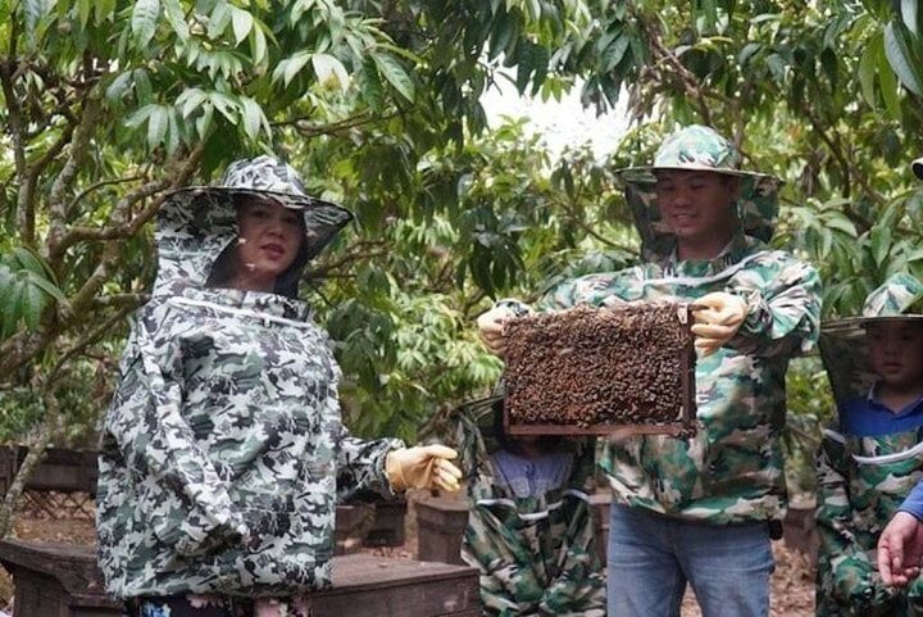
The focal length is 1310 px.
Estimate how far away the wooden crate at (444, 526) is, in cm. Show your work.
Edge pixels: (441, 497), (442, 563)
Actual size ≈ 32.8 cm
Size in pixels = sqrt((442 - 441)^2 + (563 - 497)^2) = 66 px
Distance from the camera = focal length * actual size / size in pixels = 1310 * 32.8 / 66 = 651.0 cm
